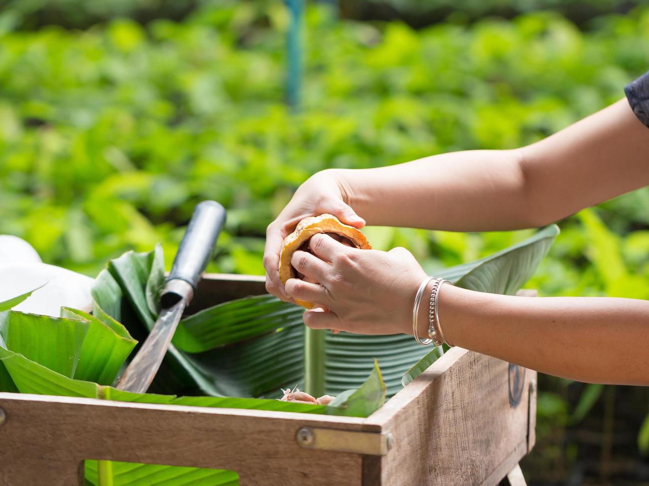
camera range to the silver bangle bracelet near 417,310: 1.17 metres
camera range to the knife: 1.40 metres
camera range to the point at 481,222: 1.50 metres
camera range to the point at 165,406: 1.09 metres
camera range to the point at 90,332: 1.21 metres
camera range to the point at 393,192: 1.44 metres
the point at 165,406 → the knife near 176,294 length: 0.32 metres
